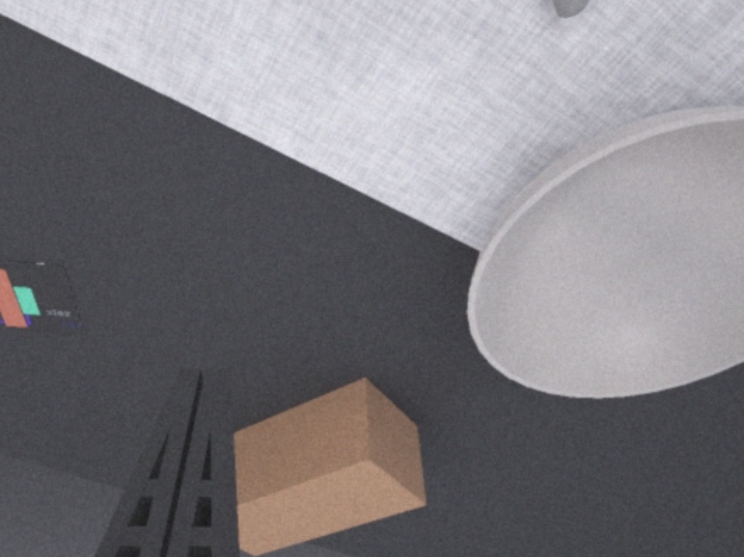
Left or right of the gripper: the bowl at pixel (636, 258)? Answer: right
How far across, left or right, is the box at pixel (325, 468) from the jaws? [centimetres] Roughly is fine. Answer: 2 right
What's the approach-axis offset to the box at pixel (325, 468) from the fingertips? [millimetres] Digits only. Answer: 109
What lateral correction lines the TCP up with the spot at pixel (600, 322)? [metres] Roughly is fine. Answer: 0.16 right
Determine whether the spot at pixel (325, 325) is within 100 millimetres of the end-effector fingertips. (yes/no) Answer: no
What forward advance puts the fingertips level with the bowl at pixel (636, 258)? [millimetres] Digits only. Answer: 157
